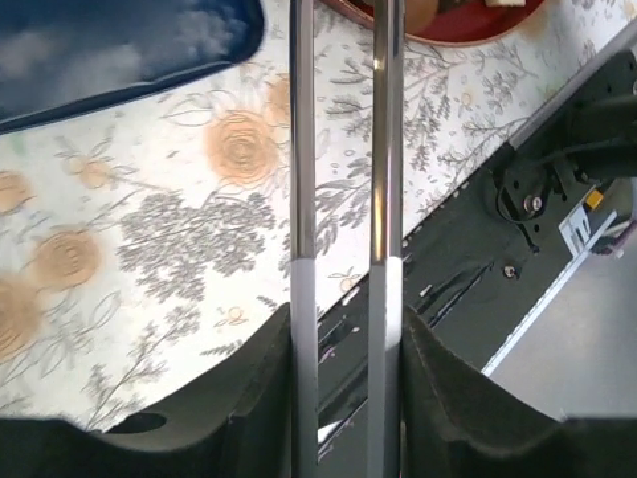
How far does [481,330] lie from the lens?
408 mm

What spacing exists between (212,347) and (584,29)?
39.5 centimetres

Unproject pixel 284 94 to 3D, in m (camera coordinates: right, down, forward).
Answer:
(-0.019, -0.083, 0.329)

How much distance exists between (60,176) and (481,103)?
0.281m

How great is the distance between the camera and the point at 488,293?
40.9 cm

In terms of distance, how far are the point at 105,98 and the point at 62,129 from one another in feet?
0.080

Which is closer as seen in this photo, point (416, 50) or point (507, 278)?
point (416, 50)

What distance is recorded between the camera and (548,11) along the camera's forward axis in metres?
0.439

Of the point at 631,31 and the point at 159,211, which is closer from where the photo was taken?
the point at 159,211

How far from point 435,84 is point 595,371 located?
28.9cm

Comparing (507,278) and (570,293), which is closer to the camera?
(507,278)

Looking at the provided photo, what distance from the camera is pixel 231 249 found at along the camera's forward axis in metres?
0.317

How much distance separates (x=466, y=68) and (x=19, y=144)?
0.285m

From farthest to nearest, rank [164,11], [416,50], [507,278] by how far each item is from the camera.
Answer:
[507,278]
[416,50]
[164,11]

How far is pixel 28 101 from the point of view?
0.266 m

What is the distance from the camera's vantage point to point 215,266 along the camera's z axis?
0.312m

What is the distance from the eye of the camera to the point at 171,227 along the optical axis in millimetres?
300

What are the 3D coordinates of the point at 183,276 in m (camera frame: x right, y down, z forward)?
(-0.070, 0.019, 0.304)

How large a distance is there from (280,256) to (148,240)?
0.074 meters

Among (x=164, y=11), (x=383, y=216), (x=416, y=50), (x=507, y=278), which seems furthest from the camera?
(x=507, y=278)

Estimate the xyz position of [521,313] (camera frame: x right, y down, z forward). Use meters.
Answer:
(0.156, 0.057, 0.427)

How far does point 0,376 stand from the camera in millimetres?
265

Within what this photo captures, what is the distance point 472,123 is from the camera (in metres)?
0.402
